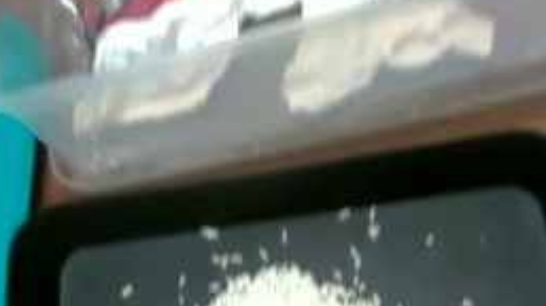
I want to know how far the point at (381,24) is from the camera. Report lengths in millimeters. Just the number.
Answer: 315
distance from camera to the point at (481,166) in millimeters? Just the number.
Answer: 342
What distance separates the point at (226,103) from the camera in millimeters? Just the number.
Answer: 360
i need the depth for the point at (343,32)
Report lengths in millimeters. Just the number.
Answer: 312
